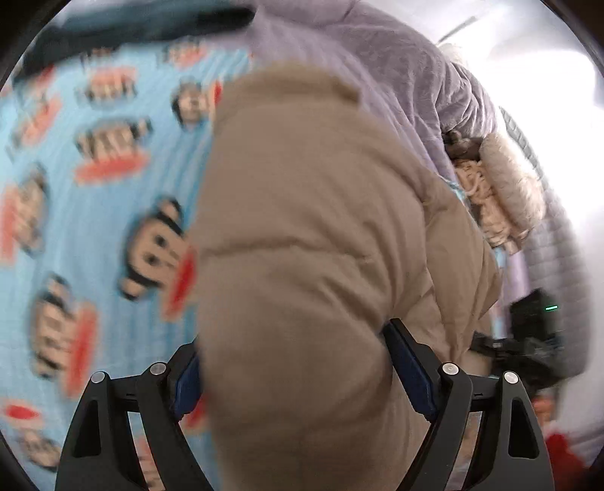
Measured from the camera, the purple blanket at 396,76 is 50 centimetres away.
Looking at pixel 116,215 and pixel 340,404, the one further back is pixel 116,215.
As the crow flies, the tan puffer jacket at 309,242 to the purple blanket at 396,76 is 72 centimetres.
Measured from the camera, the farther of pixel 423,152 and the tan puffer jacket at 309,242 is pixel 423,152.
